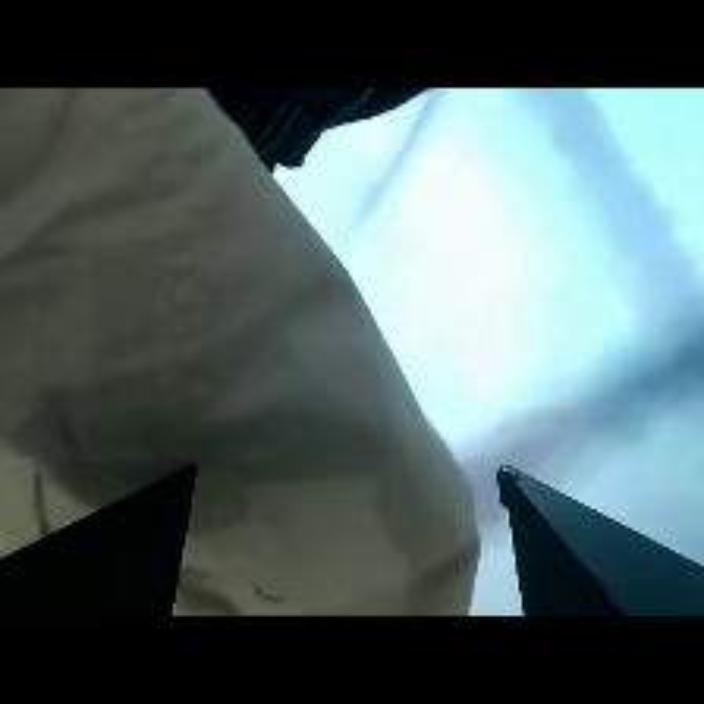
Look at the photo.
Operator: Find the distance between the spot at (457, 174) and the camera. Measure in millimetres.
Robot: about 253 millimetres
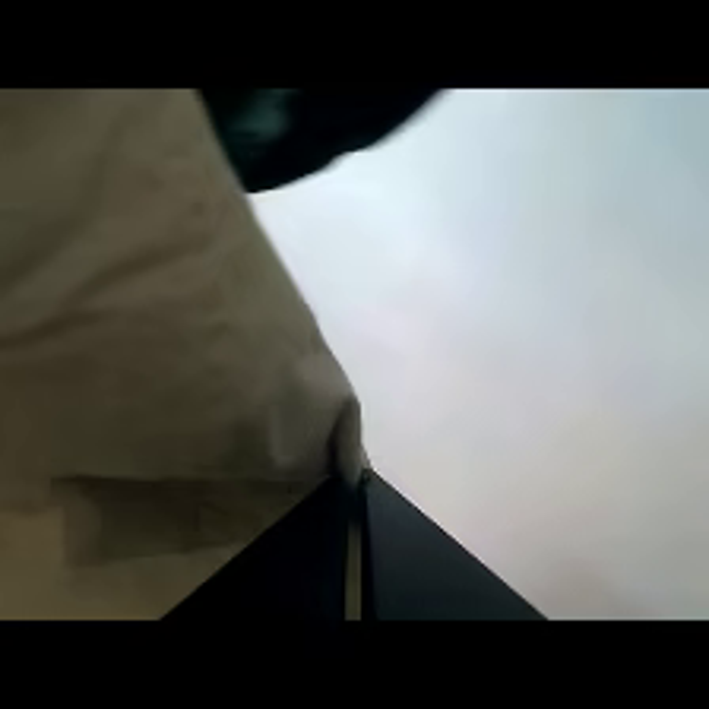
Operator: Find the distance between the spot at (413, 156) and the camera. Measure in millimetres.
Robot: about 231 millimetres
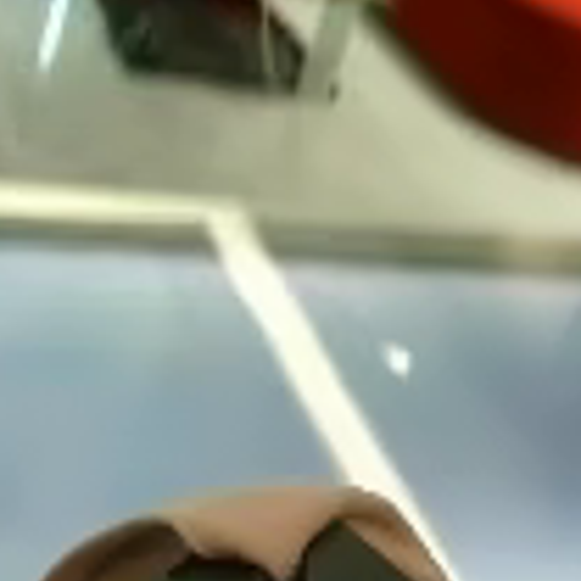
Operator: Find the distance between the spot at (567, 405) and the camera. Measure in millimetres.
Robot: about 1149 millimetres
